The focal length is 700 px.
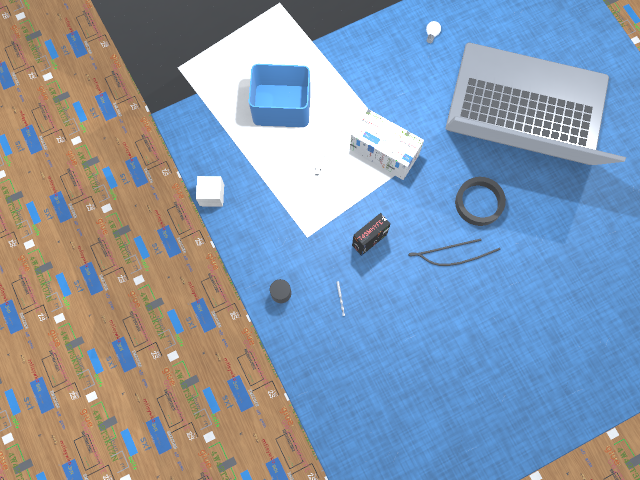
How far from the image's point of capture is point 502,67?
1480 millimetres

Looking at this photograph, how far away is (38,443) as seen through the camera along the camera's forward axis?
6.275 ft

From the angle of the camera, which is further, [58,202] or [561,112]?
[58,202]

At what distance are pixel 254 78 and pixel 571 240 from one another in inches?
28.41

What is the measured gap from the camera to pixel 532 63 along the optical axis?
1483 mm

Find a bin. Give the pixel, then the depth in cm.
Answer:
(280, 93), 147.5 cm

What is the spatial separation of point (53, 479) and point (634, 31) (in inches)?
87.48

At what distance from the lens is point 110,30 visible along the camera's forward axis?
1.72 m

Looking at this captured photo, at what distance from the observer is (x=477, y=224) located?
138.9 cm

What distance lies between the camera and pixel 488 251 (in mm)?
1382

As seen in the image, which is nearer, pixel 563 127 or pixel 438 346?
pixel 438 346

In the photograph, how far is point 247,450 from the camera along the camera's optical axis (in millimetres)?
1905

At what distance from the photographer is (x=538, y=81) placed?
1471 millimetres

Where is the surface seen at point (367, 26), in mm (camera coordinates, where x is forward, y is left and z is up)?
(1523, -104, 468)

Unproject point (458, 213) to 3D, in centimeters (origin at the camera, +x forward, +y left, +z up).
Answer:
(140.4, -28.0, 5.4)

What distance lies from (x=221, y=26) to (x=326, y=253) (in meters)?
0.87

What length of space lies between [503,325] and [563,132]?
427 mm

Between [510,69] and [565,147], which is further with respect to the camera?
[510,69]
